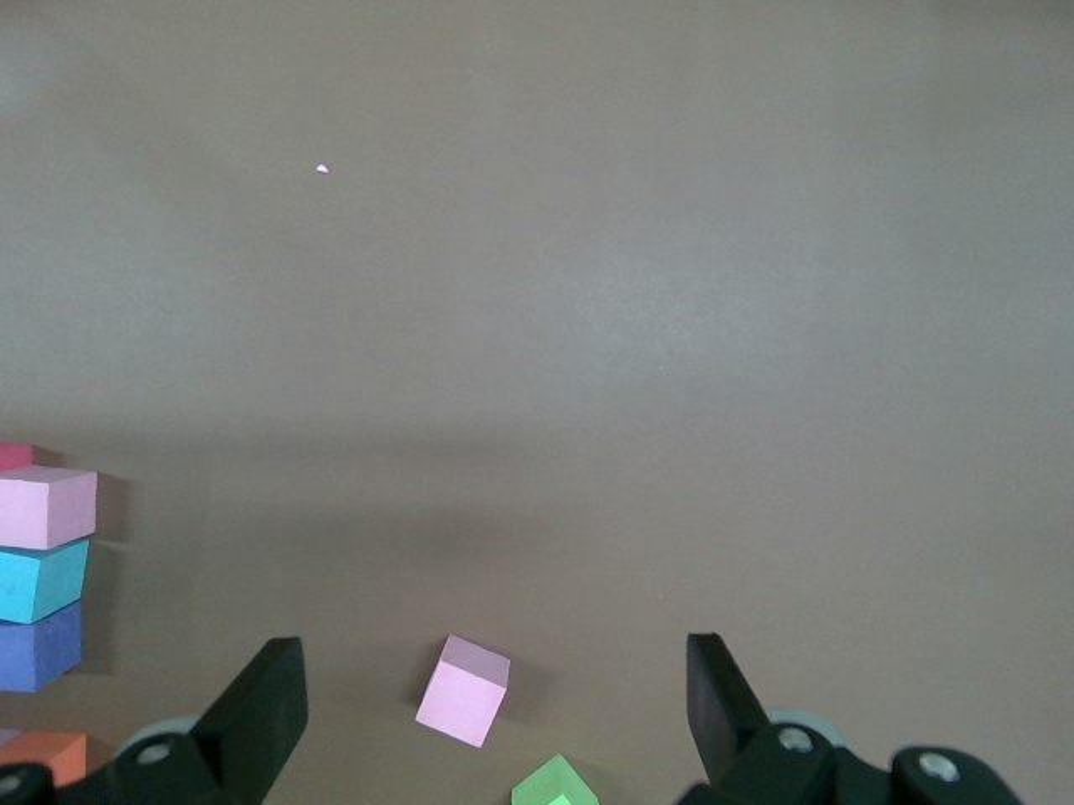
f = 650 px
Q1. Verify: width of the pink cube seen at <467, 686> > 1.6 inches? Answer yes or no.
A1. yes

